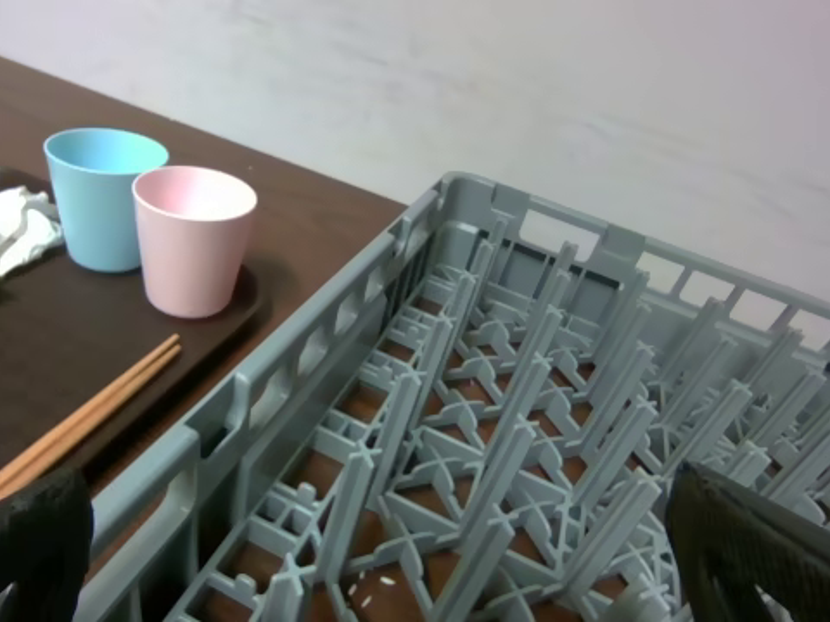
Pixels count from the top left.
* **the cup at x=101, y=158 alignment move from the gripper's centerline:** 20.0 cm left, 0.4 cm up
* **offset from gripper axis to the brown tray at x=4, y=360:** 21.5 cm left, 8.7 cm down
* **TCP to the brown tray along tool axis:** 20.1 cm
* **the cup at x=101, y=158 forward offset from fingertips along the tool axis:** 32.8 cm
